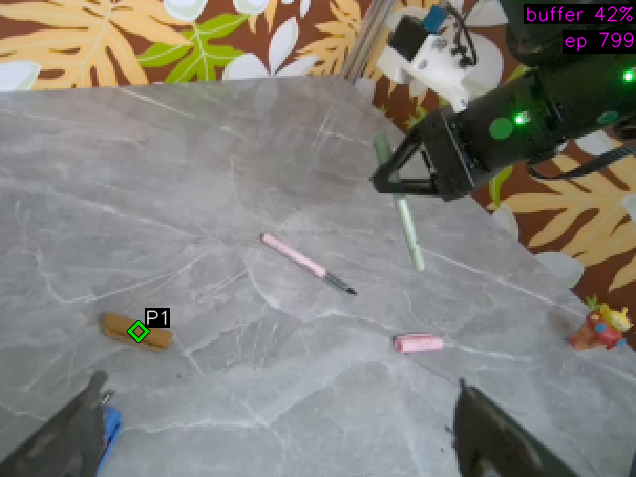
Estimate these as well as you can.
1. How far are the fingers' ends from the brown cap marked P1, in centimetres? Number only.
24.0
